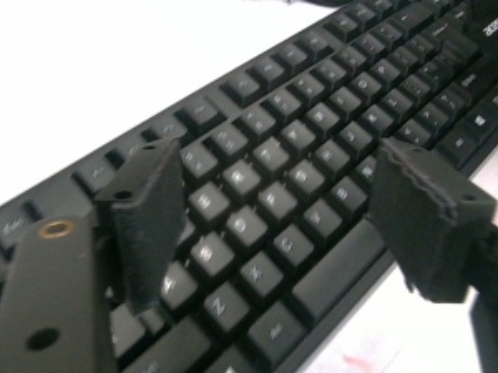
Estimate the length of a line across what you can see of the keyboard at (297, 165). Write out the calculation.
True span ≈ 13.1 cm
Edges: (240, 67), (370, 289)
Span in pixels = √((370 - 240)² + (289 - 67)²) = 257 px
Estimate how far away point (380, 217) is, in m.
0.11
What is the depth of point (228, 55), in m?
0.23
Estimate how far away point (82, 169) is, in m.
0.16
